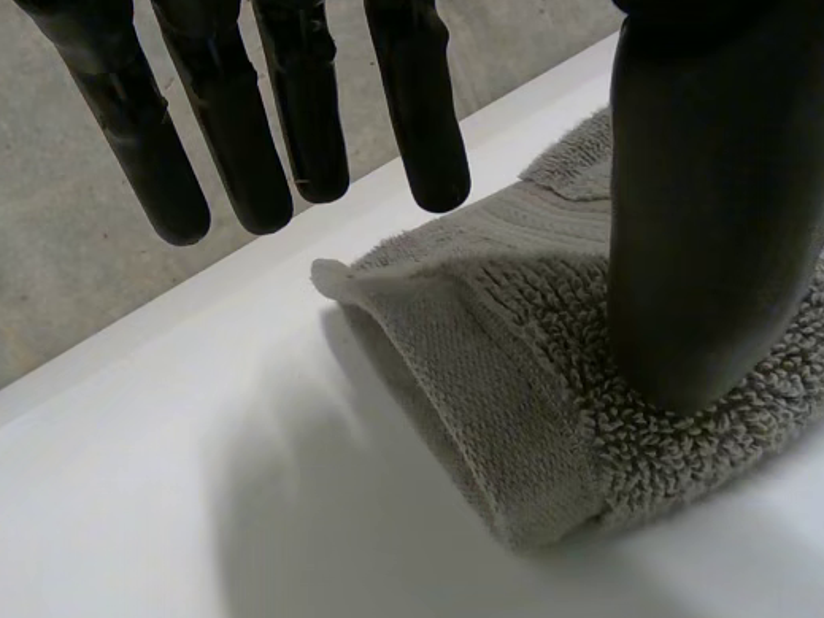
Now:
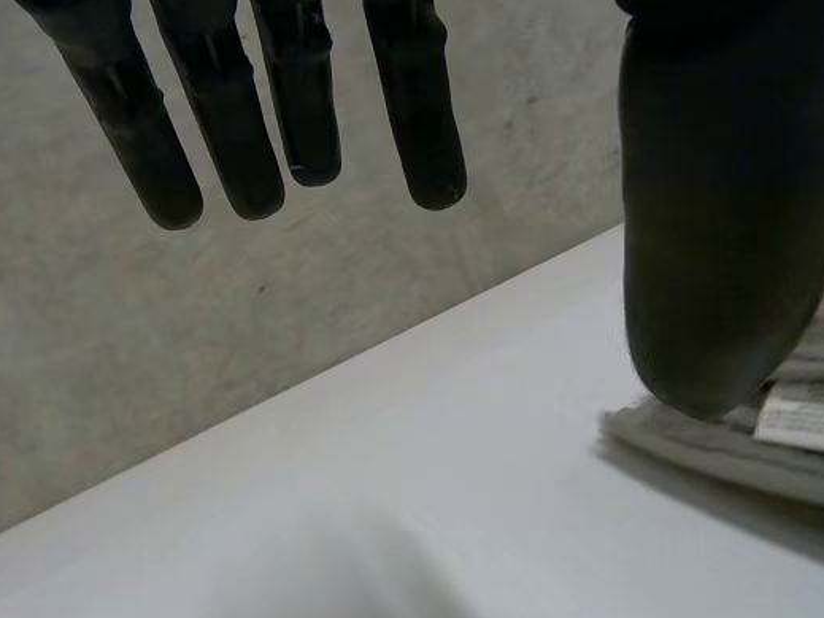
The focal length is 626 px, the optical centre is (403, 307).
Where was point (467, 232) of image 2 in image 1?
[458, 44]
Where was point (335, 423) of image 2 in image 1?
[335, 238]
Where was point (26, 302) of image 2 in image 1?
out of view
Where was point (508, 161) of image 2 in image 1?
out of view
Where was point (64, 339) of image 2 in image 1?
[38, 181]
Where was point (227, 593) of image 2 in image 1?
[240, 386]
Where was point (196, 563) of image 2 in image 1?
[204, 370]
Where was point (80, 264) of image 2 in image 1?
[41, 97]
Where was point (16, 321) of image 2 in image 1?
out of view
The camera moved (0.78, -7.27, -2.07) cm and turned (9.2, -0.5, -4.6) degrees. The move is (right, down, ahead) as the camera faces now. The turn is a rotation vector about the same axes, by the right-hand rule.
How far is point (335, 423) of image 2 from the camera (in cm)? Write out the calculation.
Same point in image 1: (335, 238)
Lens distortion: small
Without the rotation = (335, 238) rotated by (-9.2, 0.5, 4.6) degrees = (343, 334)
Shift in y = 334 - 423 = -89 px
Pixels from centre = 334 - 307 = 27 px
Depth = (focal length * move down - pixels from centre * move ahead) / shift = (626 * (-7.27) - 27 * (-2.07)) / (-89) = (-4551.02 - (-55.89)) / (-89) = -4495.13 / (-89) = 50.5 cm
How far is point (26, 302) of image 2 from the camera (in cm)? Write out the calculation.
Same point in image 1: out of view, so can't triangulate
Estimated depth: about 53.2 cm
